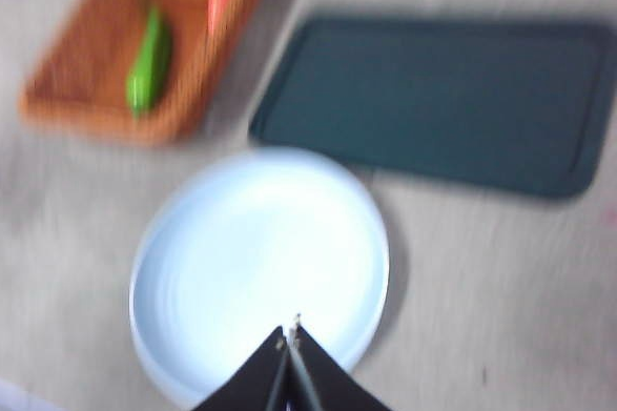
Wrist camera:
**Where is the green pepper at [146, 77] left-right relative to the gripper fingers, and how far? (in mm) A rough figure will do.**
Lining my fingers up with the green pepper at [146, 77] takes a sideways move of 132 millimeters to the left.

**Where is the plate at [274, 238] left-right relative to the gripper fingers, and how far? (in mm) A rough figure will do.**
Lining my fingers up with the plate at [274, 238] takes a sideways move of 12 millimeters to the left.

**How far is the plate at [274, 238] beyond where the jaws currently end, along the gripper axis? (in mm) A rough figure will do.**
Looking down the gripper's axis, the fingertips are behind the plate at [274, 238] by 247 millimeters.

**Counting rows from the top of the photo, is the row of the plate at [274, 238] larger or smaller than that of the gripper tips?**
The row number is smaller for the plate at [274, 238].

